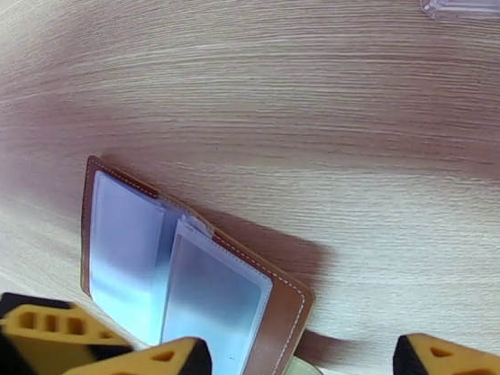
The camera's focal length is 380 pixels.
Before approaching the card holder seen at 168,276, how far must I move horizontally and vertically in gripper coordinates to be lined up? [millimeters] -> Left by 70 millimeters and down by 51 millimeters
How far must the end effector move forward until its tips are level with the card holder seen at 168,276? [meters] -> Approx. 0.081 meters
